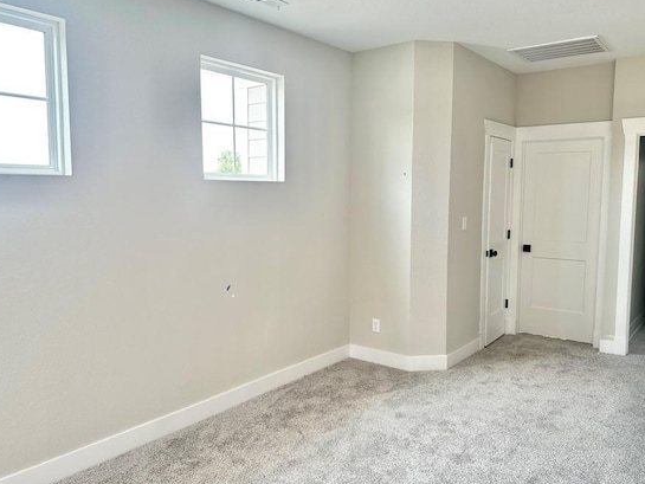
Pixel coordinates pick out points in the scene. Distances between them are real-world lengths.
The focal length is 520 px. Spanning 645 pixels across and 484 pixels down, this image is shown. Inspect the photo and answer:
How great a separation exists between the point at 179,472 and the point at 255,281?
135cm

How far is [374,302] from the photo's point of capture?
441 centimetres

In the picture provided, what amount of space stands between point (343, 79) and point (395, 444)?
286 centimetres

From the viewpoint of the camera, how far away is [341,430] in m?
3.15

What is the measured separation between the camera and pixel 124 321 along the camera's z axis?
2881mm

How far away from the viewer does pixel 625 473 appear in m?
2.63

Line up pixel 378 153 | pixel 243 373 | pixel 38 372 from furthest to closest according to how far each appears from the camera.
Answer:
pixel 378 153, pixel 243 373, pixel 38 372

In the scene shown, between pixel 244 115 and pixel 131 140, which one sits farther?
pixel 244 115

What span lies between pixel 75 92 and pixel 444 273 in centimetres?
292

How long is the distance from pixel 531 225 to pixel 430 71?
207 cm

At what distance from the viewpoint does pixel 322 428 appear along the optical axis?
10.4 ft

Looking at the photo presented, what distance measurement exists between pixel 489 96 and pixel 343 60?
1.36m

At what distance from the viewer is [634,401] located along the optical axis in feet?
11.6

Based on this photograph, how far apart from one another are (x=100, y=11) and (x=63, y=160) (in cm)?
80

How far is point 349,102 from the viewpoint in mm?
4370

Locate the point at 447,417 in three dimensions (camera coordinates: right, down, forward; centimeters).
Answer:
(81, 113, 333)

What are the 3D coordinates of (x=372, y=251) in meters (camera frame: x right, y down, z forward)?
(0.42, 0.08, 4.38)

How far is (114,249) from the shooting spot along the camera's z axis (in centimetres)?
281

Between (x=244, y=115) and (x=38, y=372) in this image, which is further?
(x=244, y=115)

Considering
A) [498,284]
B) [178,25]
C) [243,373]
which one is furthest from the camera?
[498,284]

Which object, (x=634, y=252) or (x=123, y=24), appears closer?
(x=123, y=24)

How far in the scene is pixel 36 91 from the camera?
2.53 m

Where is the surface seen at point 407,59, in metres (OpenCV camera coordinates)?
(0.67, -1.43, 4.05)
